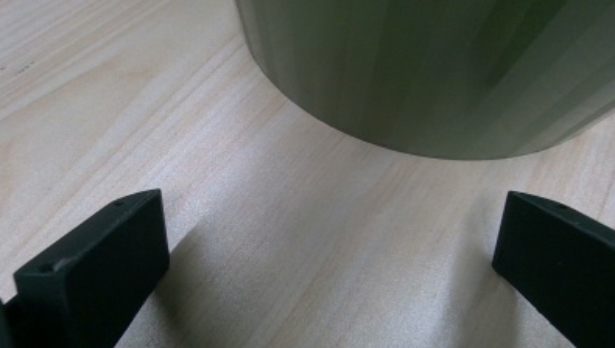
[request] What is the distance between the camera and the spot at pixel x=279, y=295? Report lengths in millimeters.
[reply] From where the picture was taken, the spot at pixel x=279, y=295 is about 94 millimeters away.
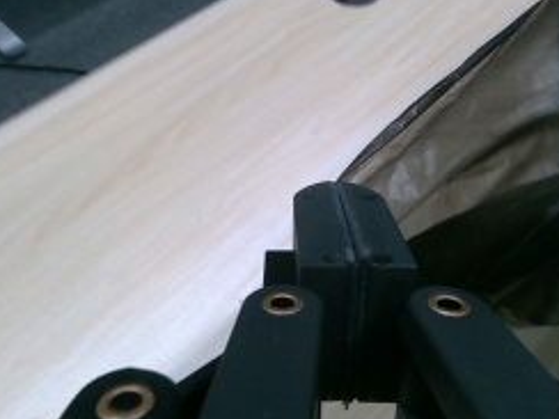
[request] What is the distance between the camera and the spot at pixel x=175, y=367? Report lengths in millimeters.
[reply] From where the picture was taken, the spot at pixel x=175, y=367 is about 271 millimeters away.
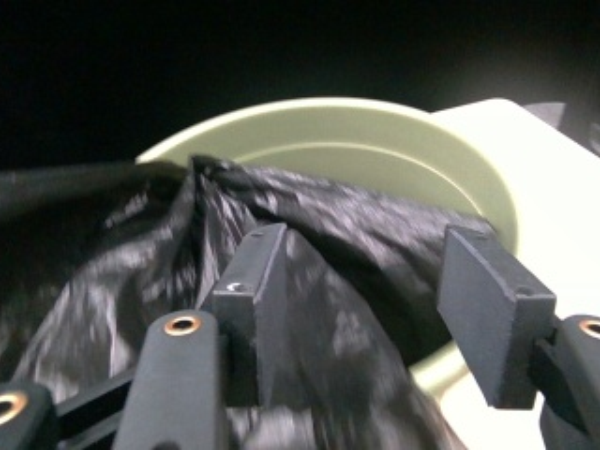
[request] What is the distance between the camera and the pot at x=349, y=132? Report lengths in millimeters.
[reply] From where the picture was taken, the pot at x=349, y=132 is about 277 millimeters away.
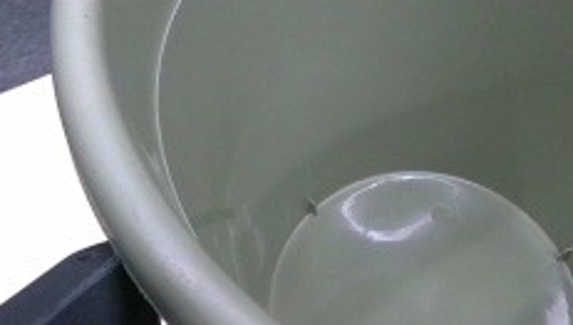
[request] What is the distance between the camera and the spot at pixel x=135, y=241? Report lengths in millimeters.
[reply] From where the picture was taken, the spot at pixel x=135, y=241 is about 74 millimeters away.
